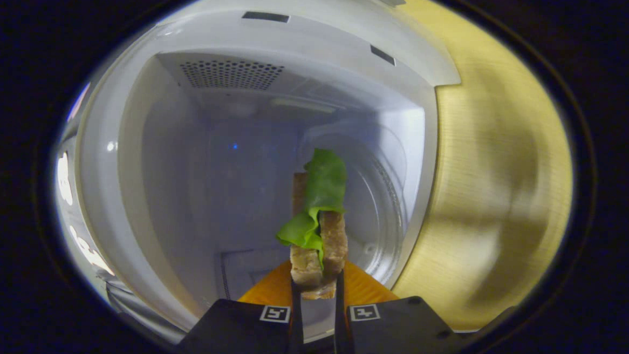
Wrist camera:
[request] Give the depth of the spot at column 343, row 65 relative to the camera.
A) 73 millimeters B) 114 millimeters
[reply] A) 73 millimeters
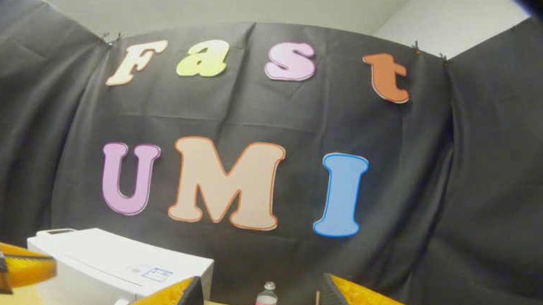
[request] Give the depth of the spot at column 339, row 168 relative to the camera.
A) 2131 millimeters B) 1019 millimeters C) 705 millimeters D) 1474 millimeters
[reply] C) 705 millimeters
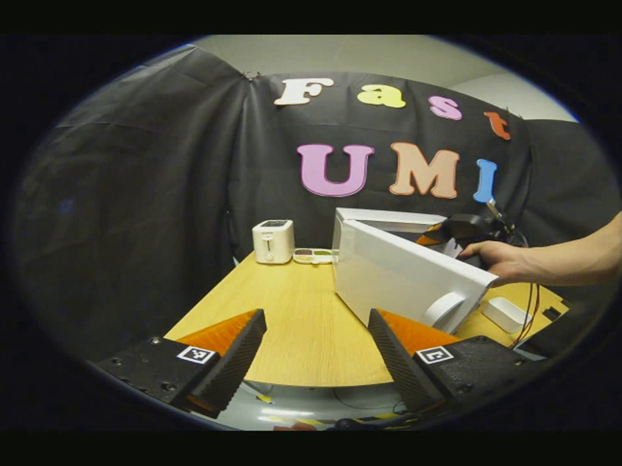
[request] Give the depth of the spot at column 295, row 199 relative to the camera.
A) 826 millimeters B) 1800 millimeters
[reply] A) 826 millimeters
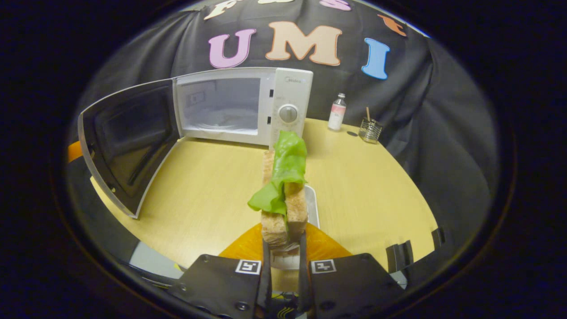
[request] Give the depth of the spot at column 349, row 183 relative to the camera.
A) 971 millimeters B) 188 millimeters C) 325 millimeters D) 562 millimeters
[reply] C) 325 millimeters
